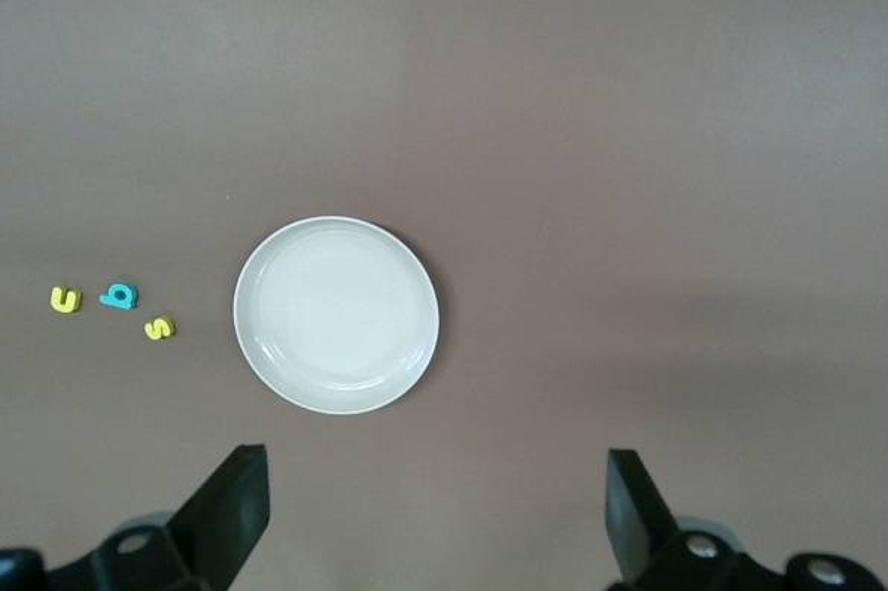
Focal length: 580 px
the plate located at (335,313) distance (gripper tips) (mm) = 434
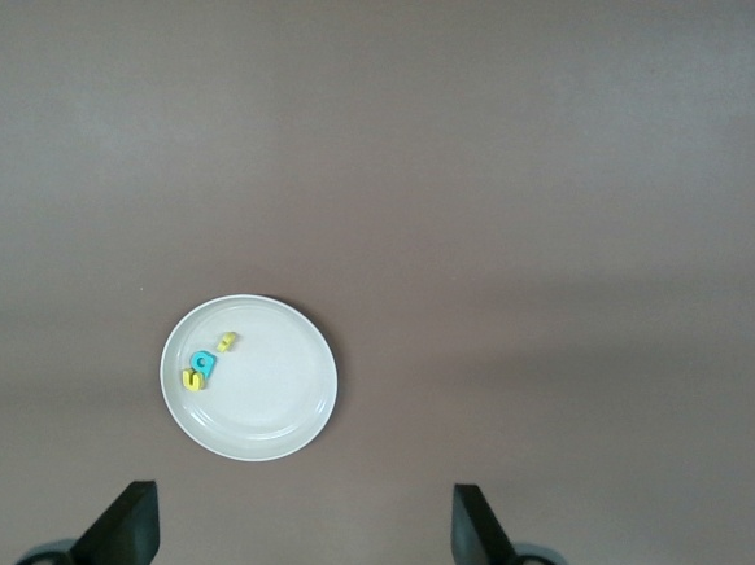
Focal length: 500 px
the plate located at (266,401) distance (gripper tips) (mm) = 435
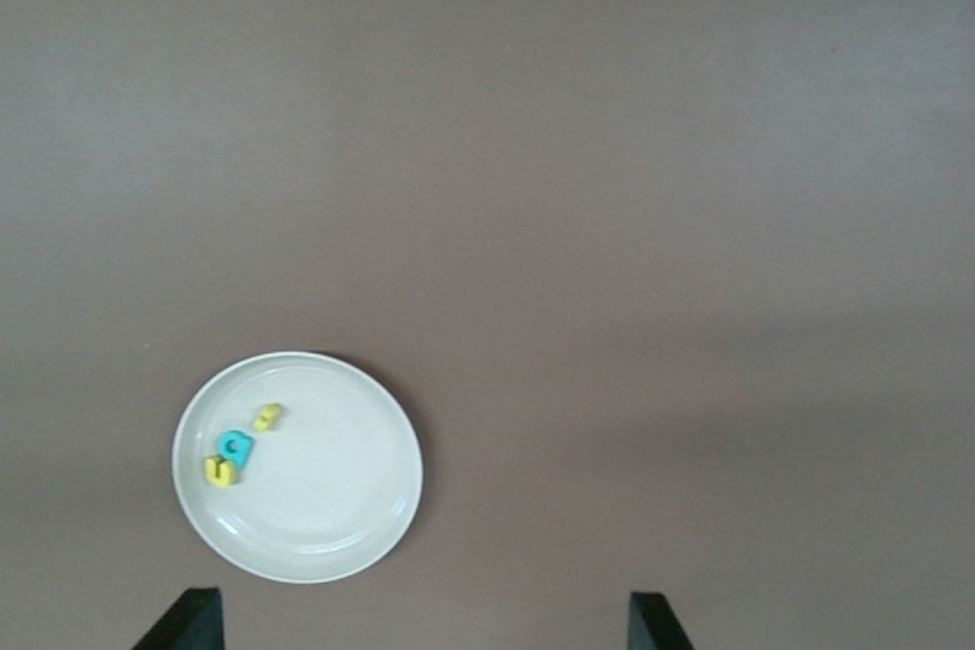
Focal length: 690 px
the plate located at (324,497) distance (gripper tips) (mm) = 440
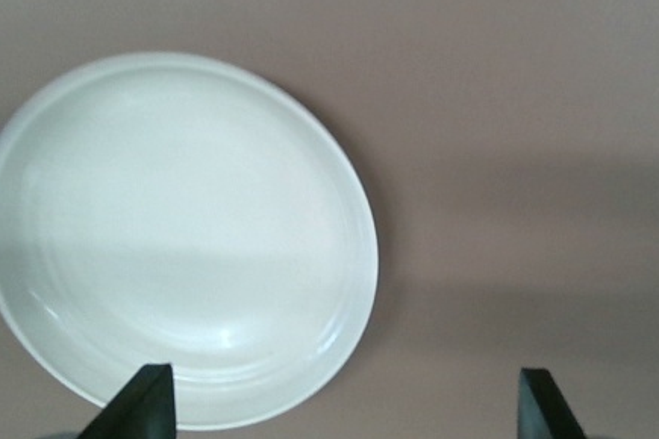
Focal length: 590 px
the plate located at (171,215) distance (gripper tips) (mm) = 183
